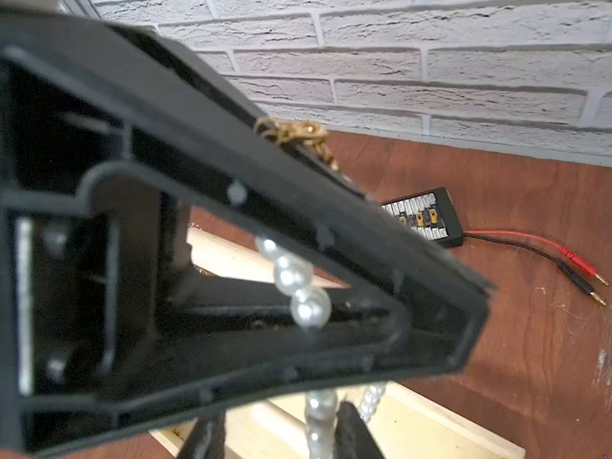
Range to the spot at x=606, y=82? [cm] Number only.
37.8
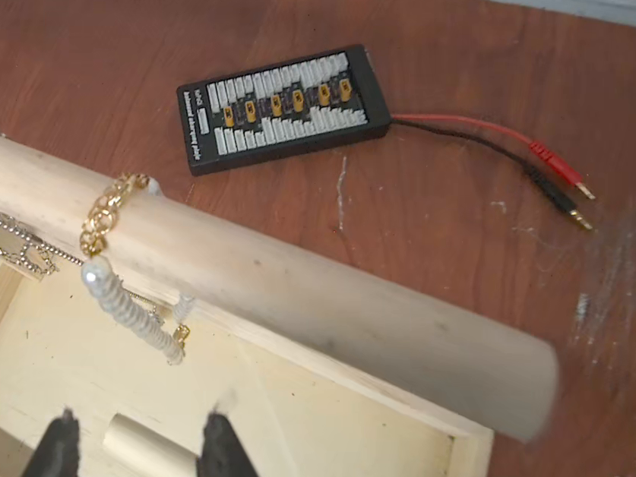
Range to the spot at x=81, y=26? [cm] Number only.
40.5
